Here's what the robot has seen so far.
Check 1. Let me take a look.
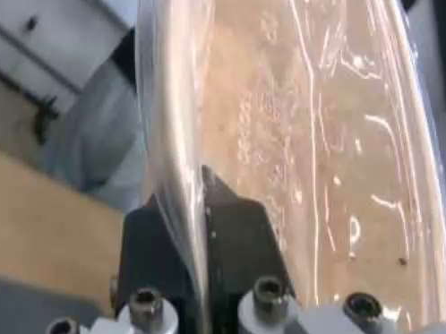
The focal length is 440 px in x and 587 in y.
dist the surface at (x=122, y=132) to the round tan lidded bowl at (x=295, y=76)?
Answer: 93.3 cm.
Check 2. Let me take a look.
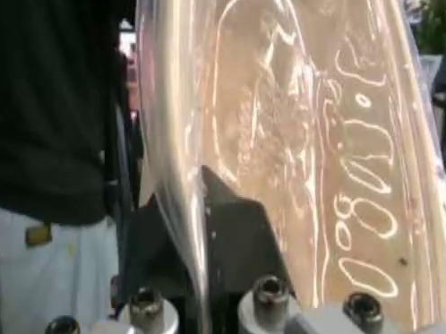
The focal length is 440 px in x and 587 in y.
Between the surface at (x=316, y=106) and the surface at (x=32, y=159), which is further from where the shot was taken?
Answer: The surface at (x=32, y=159).
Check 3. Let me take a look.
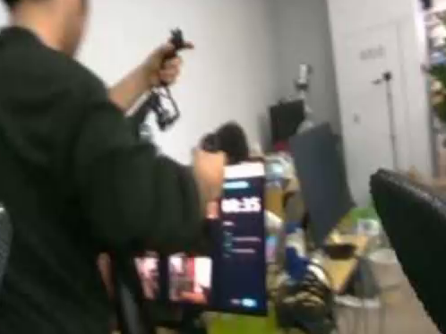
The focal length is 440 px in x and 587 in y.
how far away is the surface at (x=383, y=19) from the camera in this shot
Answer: 461.5 cm.
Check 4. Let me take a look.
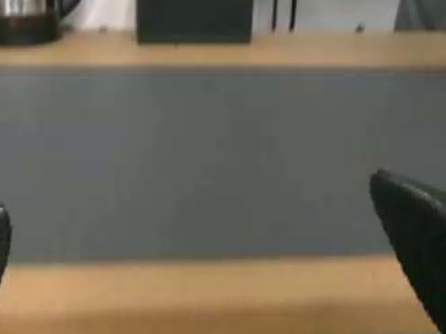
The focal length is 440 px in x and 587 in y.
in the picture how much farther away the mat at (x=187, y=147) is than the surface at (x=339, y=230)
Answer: 9.0 cm.
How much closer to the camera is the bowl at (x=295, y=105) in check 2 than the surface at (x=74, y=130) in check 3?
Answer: 48.2 cm.
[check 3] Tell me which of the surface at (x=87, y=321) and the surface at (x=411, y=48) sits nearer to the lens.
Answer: The surface at (x=87, y=321).
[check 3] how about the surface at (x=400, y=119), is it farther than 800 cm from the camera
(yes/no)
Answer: No.
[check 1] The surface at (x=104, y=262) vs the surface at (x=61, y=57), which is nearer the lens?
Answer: The surface at (x=104, y=262).
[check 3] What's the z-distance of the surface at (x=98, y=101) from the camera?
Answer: 69.5 cm.
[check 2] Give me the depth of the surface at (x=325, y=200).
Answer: 19.4 cm.
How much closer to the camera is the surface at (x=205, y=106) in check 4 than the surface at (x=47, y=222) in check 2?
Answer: 32.4 cm.
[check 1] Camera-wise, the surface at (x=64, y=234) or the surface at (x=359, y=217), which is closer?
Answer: The surface at (x=359, y=217).
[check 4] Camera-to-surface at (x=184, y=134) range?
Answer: 41.3 cm.
